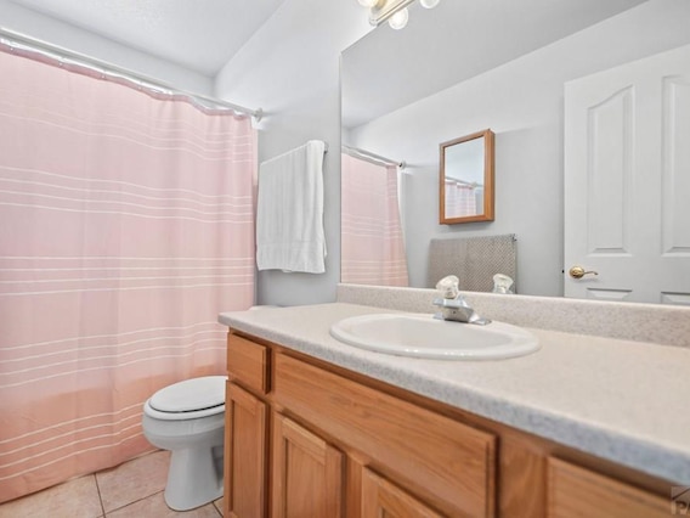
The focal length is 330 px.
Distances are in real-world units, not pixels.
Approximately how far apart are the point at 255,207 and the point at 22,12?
158 centimetres

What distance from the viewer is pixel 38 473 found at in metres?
1.38

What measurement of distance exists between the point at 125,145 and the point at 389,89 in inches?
52.2

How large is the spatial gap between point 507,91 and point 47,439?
2287mm

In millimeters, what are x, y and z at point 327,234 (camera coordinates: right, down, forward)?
(-92, -124, 1641)

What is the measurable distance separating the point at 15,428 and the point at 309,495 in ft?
4.69

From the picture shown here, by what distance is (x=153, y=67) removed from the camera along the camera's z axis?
2.16m

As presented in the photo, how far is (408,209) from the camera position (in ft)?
4.25

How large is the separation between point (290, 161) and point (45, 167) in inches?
43.5

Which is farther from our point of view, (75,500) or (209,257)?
(209,257)

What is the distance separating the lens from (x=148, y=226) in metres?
1.70

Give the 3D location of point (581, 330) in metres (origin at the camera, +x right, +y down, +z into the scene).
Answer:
(0.60, 0.18, 0.87)

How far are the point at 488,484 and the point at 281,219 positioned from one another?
1521mm

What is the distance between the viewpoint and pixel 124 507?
1.33 metres

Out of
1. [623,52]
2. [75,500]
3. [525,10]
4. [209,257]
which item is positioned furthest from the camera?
[209,257]

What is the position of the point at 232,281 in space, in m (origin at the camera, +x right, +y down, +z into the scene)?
(-0.68, 0.13, 1.95)

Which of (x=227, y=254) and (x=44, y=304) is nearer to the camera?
(x=44, y=304)

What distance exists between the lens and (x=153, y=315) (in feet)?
5.58

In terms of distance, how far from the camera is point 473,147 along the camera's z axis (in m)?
1.11

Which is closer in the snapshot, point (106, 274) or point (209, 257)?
point (106, 274)

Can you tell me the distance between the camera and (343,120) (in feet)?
4.96

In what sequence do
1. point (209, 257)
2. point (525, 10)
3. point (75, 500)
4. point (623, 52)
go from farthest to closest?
point (209, 257)
point (75, 500)
point (525, 10)
point (623, 52)

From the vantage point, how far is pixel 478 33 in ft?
3.64
